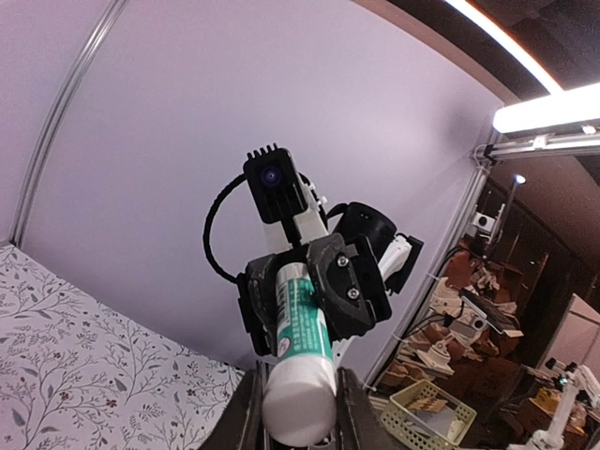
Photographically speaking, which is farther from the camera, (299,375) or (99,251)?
(99,251)

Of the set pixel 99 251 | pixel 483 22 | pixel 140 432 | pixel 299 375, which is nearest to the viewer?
pixel 299 375

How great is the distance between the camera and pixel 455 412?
74.6 centimetres

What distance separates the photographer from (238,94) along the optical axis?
67.2cm

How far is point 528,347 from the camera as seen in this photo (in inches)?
125.94

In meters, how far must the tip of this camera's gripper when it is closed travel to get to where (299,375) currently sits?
0.010

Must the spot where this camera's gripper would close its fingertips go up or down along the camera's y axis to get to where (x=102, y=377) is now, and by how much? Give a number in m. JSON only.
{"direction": "down", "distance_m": 0.205}

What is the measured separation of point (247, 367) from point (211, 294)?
207 mm

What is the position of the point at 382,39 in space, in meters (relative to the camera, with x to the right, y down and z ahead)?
(0.210, -0.450, 0.690)

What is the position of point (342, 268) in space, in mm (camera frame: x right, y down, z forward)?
(28, 29, 195)

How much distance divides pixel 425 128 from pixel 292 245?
0.636 m

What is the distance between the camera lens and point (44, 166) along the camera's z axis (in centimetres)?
63.0

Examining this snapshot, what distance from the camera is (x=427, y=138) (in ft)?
2.391

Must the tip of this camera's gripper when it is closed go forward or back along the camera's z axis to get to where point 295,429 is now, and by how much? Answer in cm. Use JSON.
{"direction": "back", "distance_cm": 2.4}

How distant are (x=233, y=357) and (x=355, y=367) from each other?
1.037ft

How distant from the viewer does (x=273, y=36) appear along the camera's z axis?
664mm

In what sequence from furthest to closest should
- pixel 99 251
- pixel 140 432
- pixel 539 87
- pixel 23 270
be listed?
pixel 539 87, pixel 99 251, pixel 23 270, pixel 140 432

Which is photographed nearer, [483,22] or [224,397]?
[224,397]

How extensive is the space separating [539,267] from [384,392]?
362.8cm

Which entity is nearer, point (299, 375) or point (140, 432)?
point (299, 375)

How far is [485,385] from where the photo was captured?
117.85 inches

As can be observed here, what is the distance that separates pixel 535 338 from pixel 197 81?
455.7 centimetres

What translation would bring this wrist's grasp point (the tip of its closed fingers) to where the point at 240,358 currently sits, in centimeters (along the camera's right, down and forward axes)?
(-14.0, 28.6, 63.6)

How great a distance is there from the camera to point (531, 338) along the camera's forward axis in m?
3.229

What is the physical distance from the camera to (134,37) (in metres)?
0.624

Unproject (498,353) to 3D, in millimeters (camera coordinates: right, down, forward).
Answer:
(2367, 1566, 3041)

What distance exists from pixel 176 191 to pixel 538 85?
9.119 feet
